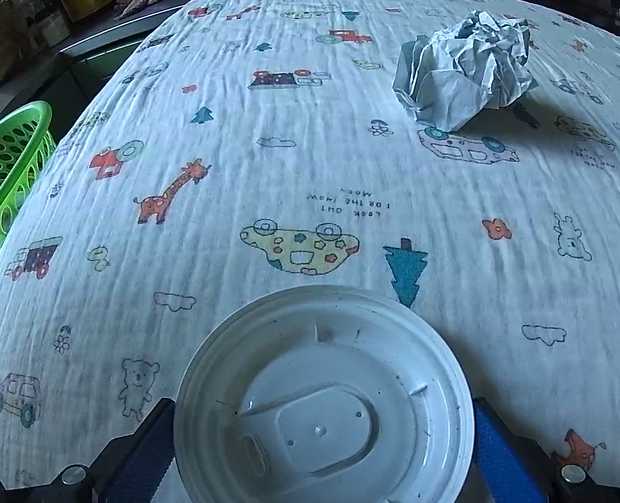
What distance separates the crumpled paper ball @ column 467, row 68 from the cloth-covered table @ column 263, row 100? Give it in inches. The real-world distance between the crumpled paper ball @ column 467, row 68 and the cloth-covered table @ column 263, row 100 is approximately 5.0 inches.
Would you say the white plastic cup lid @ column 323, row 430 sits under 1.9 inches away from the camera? No.
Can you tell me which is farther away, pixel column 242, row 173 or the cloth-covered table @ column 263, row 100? Ranking pixel column 242, row 173 and the cloth-covered table @ column 263, row 100 by depth, the farther comes out as the cloth-covered table @ column 263, row 100.
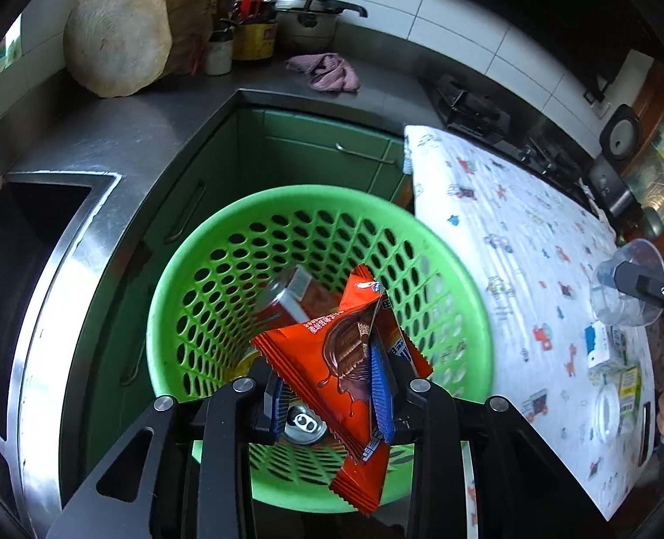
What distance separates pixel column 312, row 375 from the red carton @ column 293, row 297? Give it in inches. The real-world distance between pixel column 312, row 375 and the red carton @ column 293, row 297 is approximately 6.7 inches.
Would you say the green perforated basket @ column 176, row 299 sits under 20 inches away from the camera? Yes.
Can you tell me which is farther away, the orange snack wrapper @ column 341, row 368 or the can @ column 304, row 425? Ranking the orange snack wrapper @ column 341, row 368 and the can @ column 304, row 425 by depth, the farther comes out as the can.
